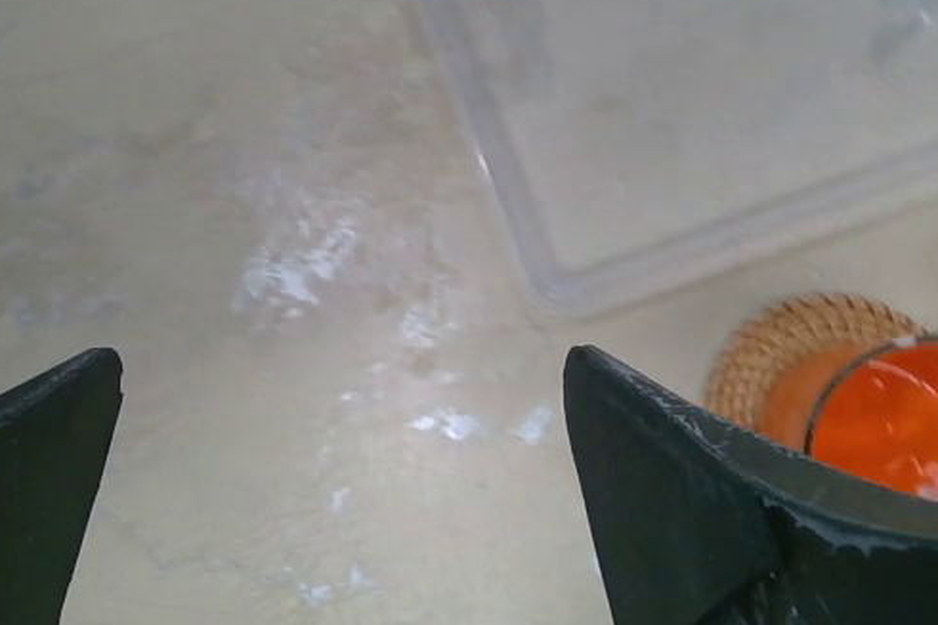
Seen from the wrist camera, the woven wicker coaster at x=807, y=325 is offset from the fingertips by 20 centimeters to the right.
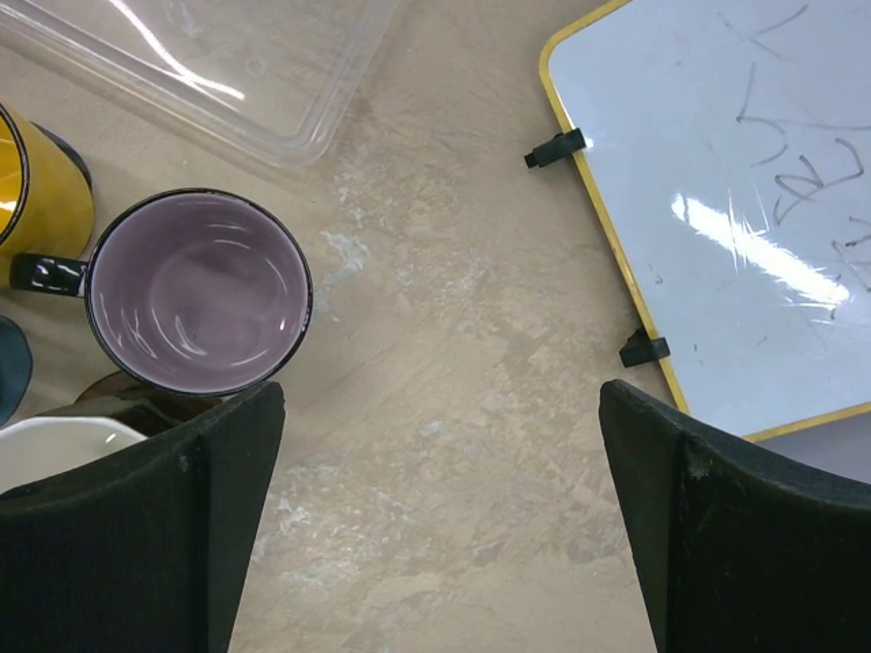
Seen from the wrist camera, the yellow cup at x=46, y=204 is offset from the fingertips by 17 centimeters to the left.
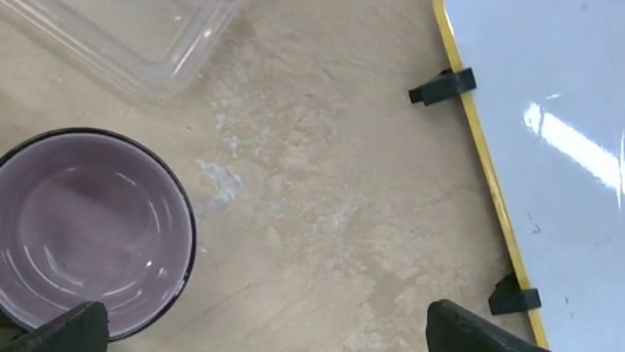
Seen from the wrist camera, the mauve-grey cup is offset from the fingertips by 10 centimeters to the left.
